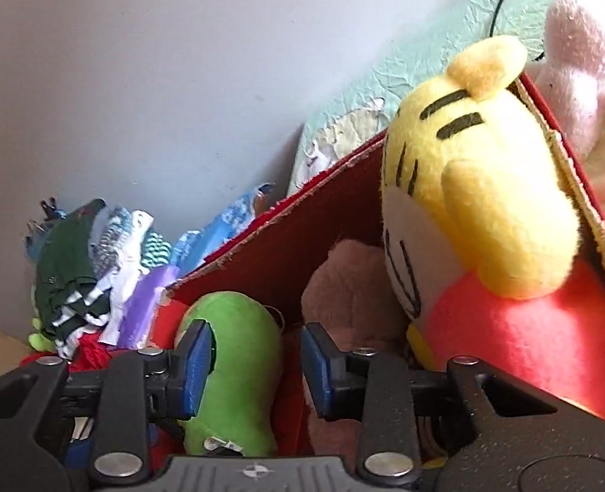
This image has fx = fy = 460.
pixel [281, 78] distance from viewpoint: 66.9 cm.
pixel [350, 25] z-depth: 59.0 cm.
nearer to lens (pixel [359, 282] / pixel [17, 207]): Pixel [359, 282].
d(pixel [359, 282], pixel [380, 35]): 49.0 cm.
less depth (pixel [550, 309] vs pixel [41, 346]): Pixel [550, 309].
